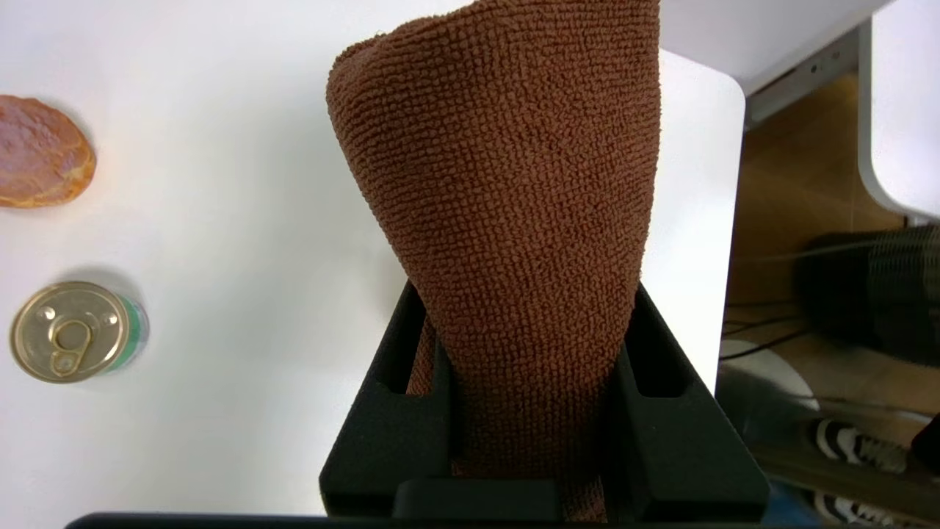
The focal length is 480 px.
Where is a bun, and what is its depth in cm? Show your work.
Pixel: (47, 155)
Opposite edges: (48, 106), (48, 205)
Apparent span = 205 - 106 = 99 px
Actual span ≈ 6.8 cm
Depth = focal length * actual span / apparent span = 480 * 6.8 / 99 = 33.0 cm
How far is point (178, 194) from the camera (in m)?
0.372
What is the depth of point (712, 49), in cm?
48.6
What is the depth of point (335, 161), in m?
0.405
